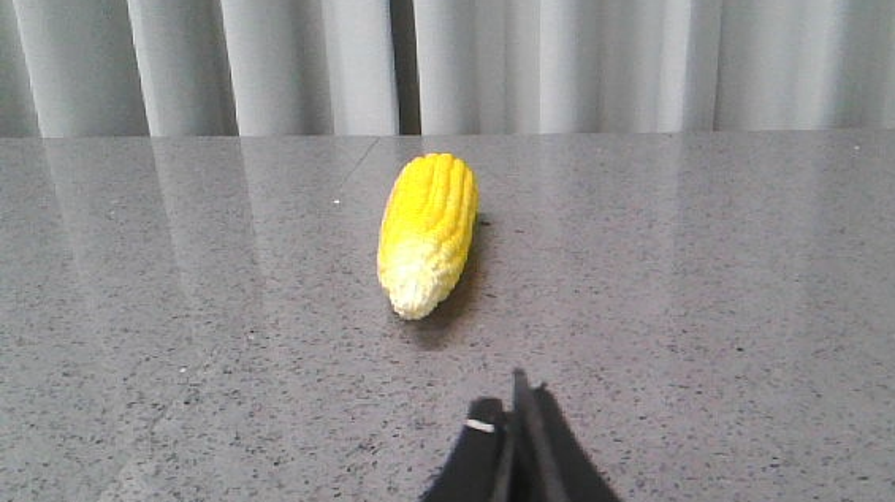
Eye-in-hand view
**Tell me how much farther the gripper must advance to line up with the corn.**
10 inches.

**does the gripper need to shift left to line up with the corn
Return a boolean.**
True

